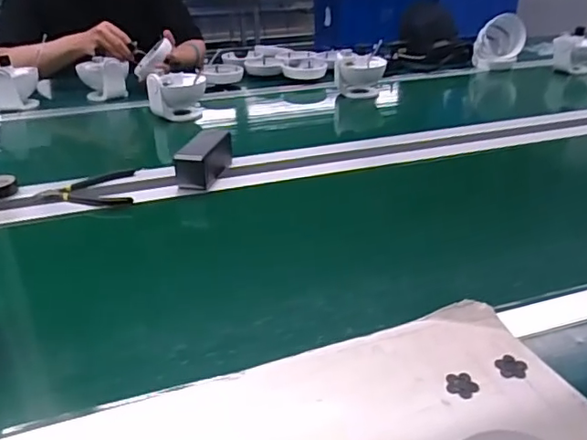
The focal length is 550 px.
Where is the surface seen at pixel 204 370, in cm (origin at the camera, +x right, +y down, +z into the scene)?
(-8.2, 13.8, 50.7)

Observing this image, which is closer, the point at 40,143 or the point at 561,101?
the point at 40,143

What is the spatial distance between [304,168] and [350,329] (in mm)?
432

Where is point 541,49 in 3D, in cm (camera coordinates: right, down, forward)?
(81.1, -55.6, 178.5)

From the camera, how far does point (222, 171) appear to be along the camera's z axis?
35.51 inches

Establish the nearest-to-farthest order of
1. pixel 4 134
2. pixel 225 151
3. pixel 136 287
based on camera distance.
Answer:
pixel 136 287 → pixel 225 151 → pixel 4 134

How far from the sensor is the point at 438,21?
5.411 ft

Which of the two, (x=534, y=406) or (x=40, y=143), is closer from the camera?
(x=534, y=406)

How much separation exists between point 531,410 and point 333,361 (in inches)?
6.46

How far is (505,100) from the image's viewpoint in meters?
1.637

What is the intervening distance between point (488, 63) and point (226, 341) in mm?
1314

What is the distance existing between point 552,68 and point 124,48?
3.823ft

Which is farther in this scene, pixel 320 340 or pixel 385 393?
pixel 320 340

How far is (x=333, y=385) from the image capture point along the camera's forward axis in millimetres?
460

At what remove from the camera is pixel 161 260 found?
0.823m

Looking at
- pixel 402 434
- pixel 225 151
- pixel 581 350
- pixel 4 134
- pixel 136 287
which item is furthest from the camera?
pixel 4 134

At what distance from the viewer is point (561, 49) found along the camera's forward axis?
1.535 metres

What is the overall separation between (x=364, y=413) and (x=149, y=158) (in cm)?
113.3

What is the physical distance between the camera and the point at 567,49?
152.2 centimetres

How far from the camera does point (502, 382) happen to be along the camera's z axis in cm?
46.4

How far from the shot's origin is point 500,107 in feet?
5.410

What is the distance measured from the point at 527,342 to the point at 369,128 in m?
0.921

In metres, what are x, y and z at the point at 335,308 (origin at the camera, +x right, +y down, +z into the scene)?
(0.044, 0.091, 0.571)
